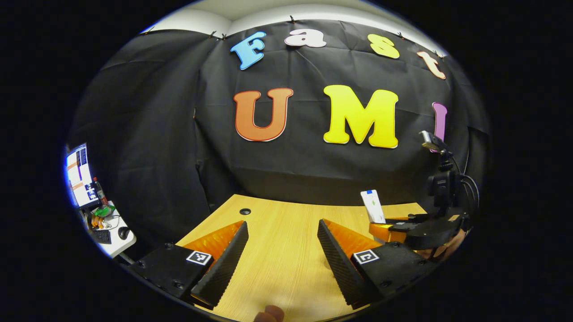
The camera is separated from point column 398, row 170 by 51.3 cm.
Comparing how far point column 278, row 229 and point column 388, row 196 are from the camera, the farther is point column 388, row 196.
The photo places point column 346, row 125 at a depth of 55.8 cm.
Point column 316, row 209 lies at roughly 58.4 cm from the camera.
In camera coordinates, point column 382, row 108 has a depth of 49.4 cm.
